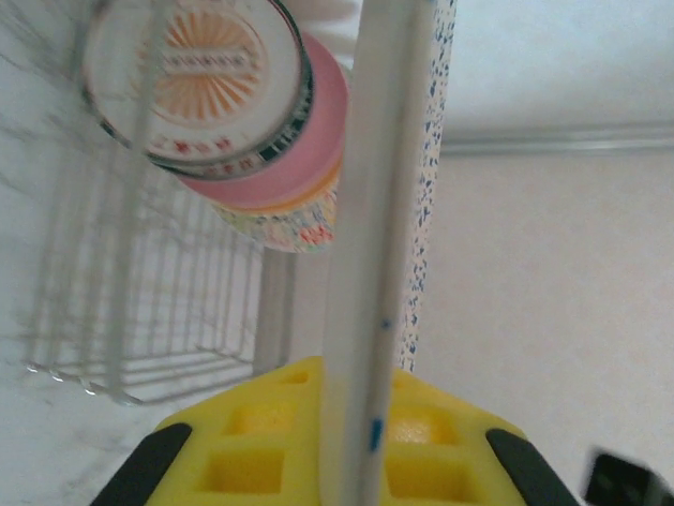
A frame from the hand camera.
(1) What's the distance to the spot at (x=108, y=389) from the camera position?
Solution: 248 millimetres
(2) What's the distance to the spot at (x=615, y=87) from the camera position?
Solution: 559 millimetres
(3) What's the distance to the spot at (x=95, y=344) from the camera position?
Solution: 369 millimetres
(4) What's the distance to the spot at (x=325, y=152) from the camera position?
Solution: 402 millimetres
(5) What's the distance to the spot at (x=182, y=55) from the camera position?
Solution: 348 millimetres
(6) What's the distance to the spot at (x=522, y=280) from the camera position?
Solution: 688 millimetres
